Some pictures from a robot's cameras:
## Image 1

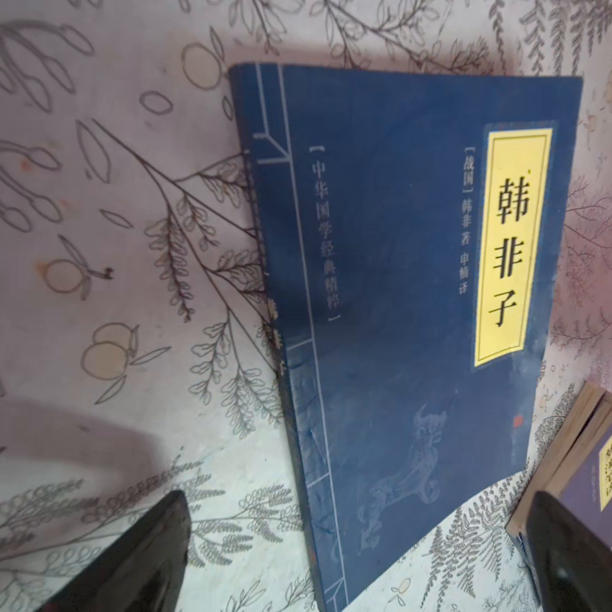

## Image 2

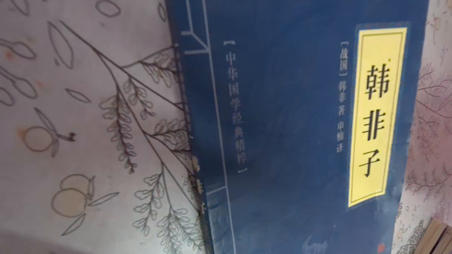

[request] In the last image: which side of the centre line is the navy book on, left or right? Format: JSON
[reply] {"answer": "right"}
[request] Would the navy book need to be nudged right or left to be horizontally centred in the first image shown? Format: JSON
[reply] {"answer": "left"}
